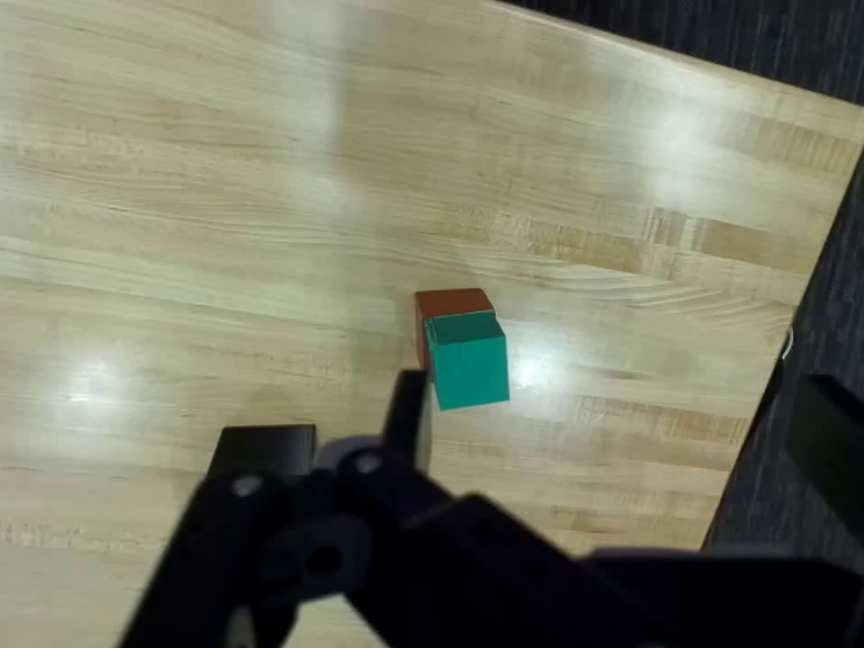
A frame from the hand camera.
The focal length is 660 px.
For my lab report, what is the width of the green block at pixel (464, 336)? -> Approximately 45 millimetres.
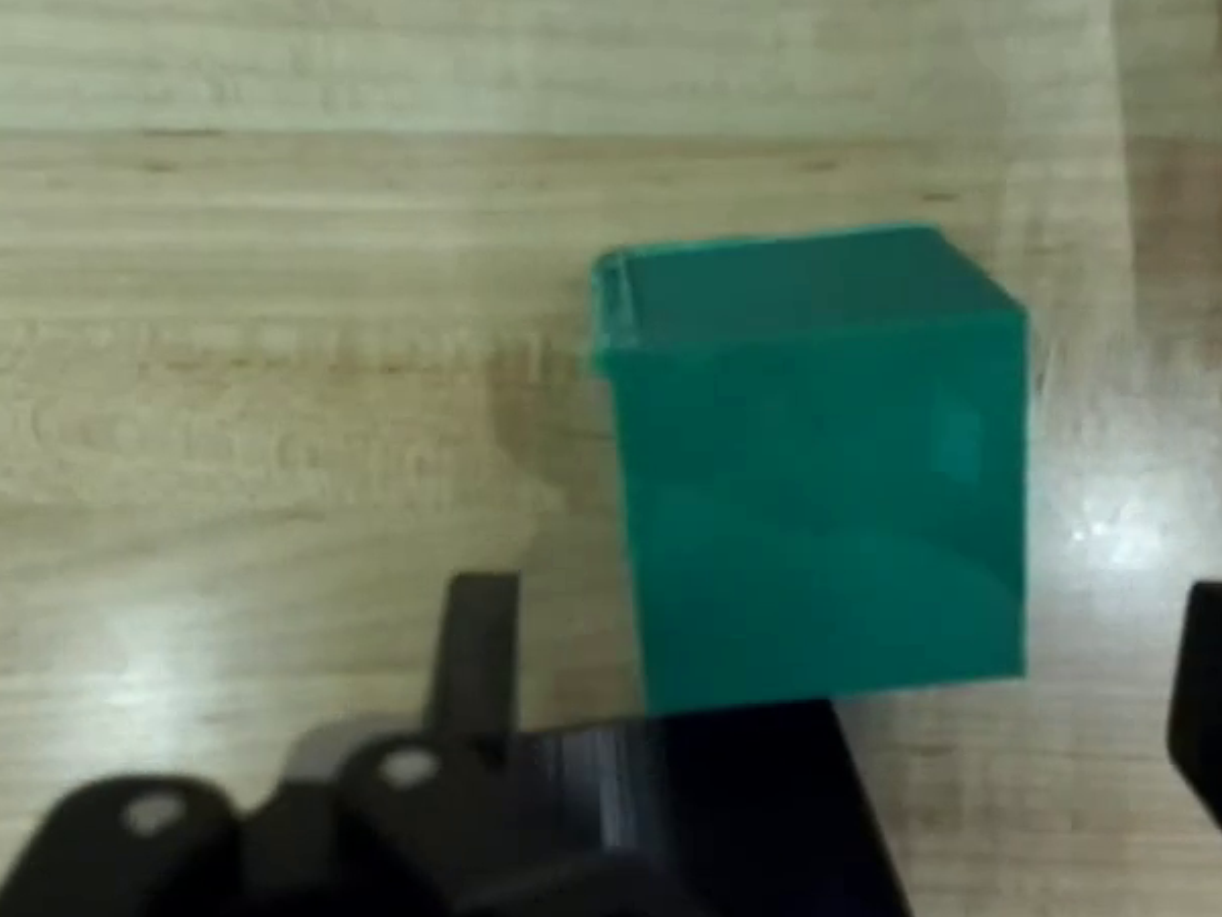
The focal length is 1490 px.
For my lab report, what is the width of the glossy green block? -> Approximately 43 millimetres.
